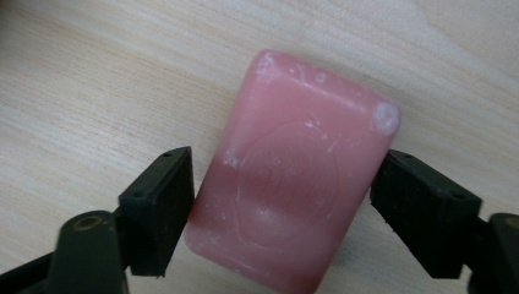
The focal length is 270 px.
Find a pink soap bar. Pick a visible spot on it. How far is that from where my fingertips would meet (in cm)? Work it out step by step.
Where the fingertips would meet: pixel (280, 162), depth ≈ 11.2 cm
Pink soap bar: pixel (312, 125), depth ≈ 7.3 cm
Forward = object depth - fingertip depth = 7.3 - 11.2 = -3.9 cm
Right of the fingertips ≈ 0.6 cm
Down from the fingertips ≈ -1.2 cm
Distance = sqrt(forward^2 + right^2 + down^2) = sqrt((-3.9)^2 + 0.6^2 + (-1.2)^2) = 4.1 cm
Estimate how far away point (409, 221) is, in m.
0.075
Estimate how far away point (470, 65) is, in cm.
10.3
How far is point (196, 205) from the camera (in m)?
0.082
